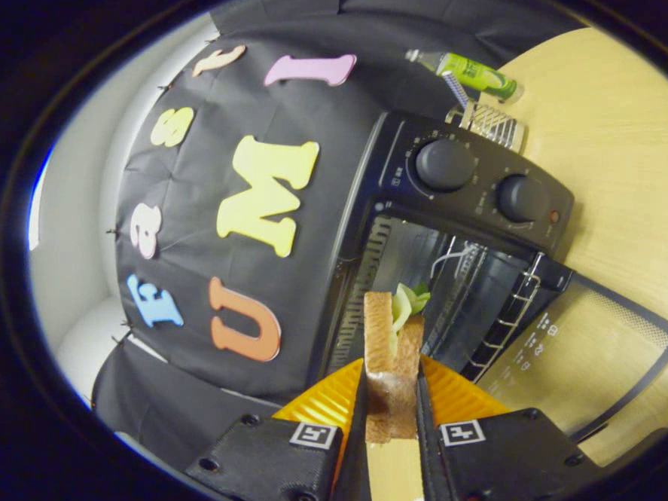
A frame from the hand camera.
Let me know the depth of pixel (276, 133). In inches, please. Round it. 25 in.
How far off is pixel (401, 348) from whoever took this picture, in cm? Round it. 11 cm.
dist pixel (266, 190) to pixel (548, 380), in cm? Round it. 75 cm.
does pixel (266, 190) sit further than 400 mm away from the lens Yes.
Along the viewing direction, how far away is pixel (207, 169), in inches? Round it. 29 in.
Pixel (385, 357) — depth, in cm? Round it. 11 cm.
